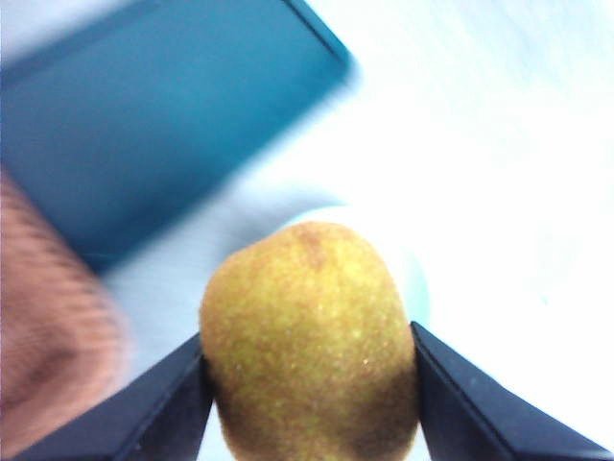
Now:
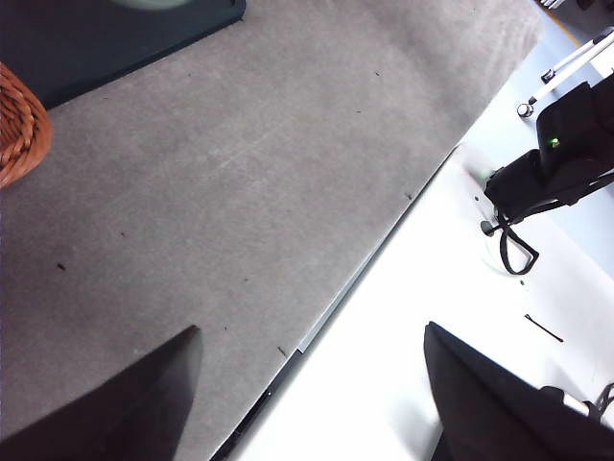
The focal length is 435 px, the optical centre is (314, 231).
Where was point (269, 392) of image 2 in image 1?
out of view
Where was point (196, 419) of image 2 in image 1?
out of view
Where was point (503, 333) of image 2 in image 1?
out of view
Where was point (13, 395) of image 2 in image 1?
out of view
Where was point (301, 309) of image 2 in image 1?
out of view
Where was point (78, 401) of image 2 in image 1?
on the gripper
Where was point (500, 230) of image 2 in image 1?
out of view
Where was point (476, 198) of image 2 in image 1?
out of view
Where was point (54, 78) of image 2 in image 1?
[147, 220]
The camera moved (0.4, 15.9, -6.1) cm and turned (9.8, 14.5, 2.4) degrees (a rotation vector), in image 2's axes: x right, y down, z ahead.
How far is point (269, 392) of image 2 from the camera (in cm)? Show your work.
In image 1: out of view, so can't triangulate
Estimated depth ≈ 31.2 cm
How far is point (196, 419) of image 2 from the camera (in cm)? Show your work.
In image 1: out of view, so can't triangulate
Estimated depth ≈ 27.8 cm
